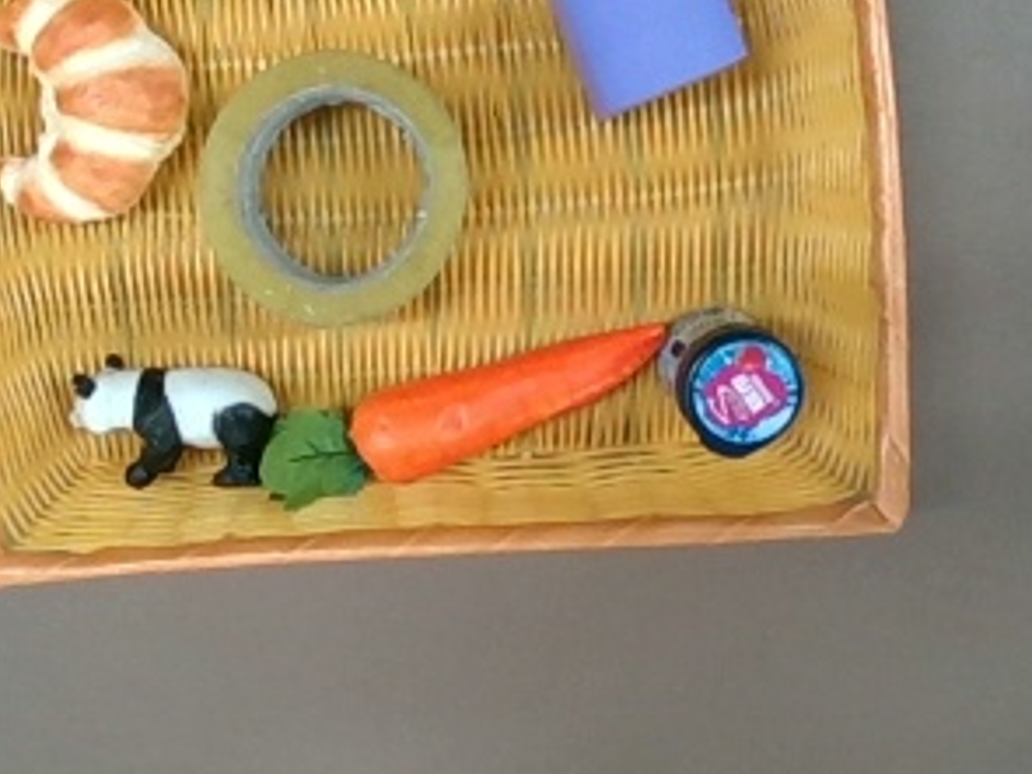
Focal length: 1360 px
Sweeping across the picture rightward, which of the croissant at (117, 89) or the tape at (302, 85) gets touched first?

the croissant

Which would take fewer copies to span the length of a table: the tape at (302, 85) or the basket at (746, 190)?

the basket

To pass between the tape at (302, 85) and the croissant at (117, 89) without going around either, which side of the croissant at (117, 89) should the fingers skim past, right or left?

right

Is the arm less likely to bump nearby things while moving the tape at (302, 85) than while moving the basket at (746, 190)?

yes

